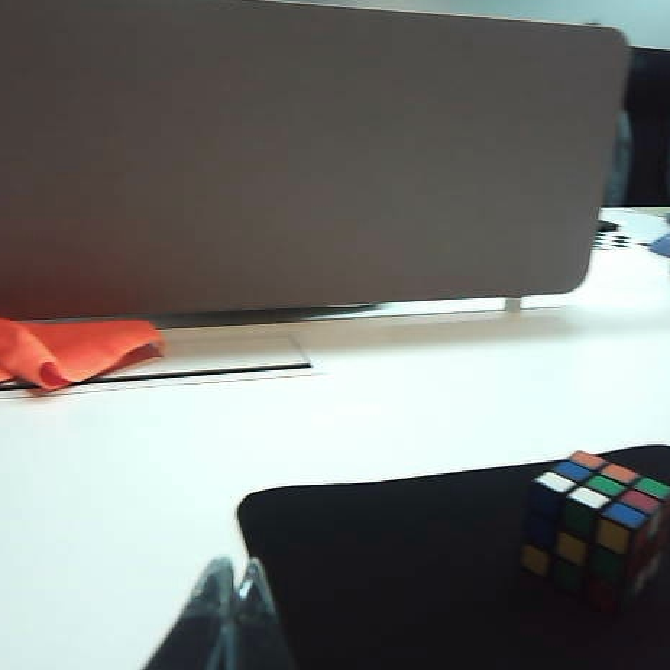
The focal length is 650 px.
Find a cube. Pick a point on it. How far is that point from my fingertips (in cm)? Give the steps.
Where the fingertips would meet: pixel (236, 587), depth ≈ 9.5 cm
Cube: pixel (598, 517), depth ≈ 34.5 cm
Ahead = object depth − fingertip depth = 34.5 − 9.5 = 25.0 cm
Right of the fingertips ≈ 16.5 cm
Down from the fingertips ≈ 6.3 cm
Total distance = √(ahead² + right² + down²) = √(25.0² + 16.5² + 6.3²) = 30.6 cm
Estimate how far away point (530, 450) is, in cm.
52.1
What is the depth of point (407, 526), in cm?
42.0
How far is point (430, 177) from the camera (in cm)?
75.0
